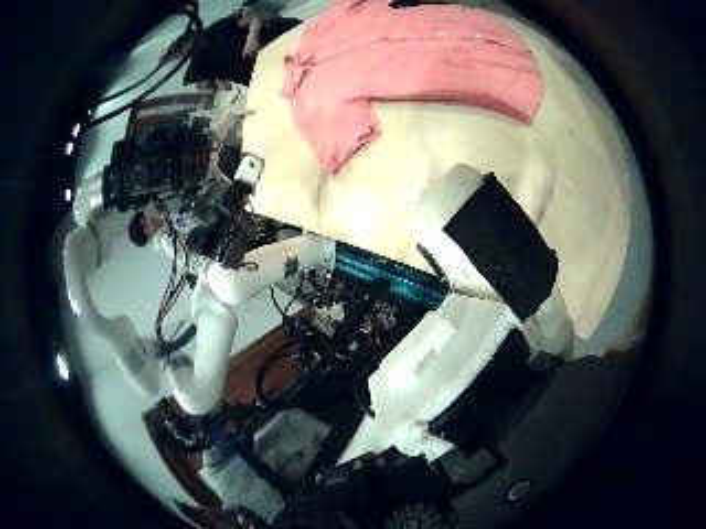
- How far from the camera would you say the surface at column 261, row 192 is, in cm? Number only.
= 54.2
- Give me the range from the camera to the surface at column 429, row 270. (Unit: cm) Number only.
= 31.2
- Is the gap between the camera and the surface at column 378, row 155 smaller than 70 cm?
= Yep
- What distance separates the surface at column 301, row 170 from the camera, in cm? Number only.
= 40.7
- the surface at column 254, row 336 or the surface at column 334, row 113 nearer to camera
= surface at column 334, row 113
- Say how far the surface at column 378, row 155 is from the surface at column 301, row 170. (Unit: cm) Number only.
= 22.2
